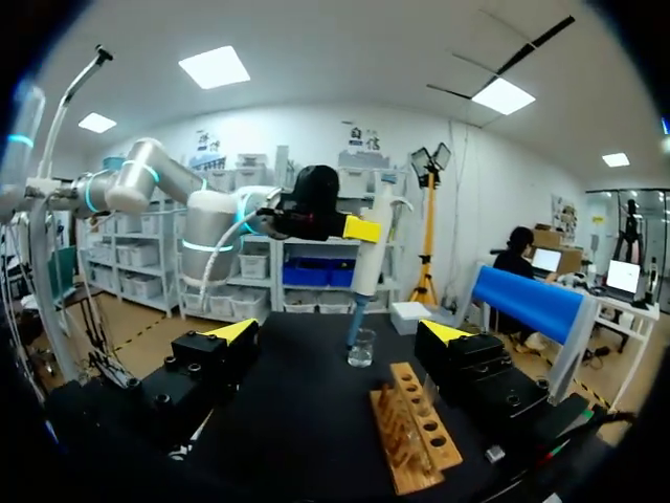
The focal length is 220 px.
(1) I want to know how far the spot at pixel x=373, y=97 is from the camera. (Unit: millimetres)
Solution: 2212
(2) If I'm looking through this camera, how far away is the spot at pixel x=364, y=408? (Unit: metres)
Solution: 0.332
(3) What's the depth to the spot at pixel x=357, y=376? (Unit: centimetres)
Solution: 43.5
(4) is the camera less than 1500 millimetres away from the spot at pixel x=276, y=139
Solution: no
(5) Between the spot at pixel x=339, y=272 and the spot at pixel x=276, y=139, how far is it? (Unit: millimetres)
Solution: 1716
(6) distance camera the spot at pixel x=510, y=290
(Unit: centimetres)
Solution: 29.2
